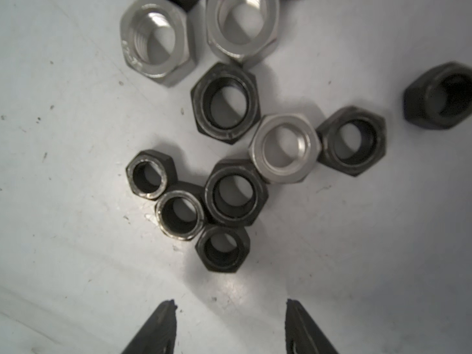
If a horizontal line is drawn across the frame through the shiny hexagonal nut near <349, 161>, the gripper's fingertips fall below it.
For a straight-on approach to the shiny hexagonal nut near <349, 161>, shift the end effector 42 mm right and 61 mm up.
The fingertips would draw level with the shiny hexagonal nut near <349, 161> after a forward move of 14 mm.
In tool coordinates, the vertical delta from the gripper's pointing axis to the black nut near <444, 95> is 81 mm up.
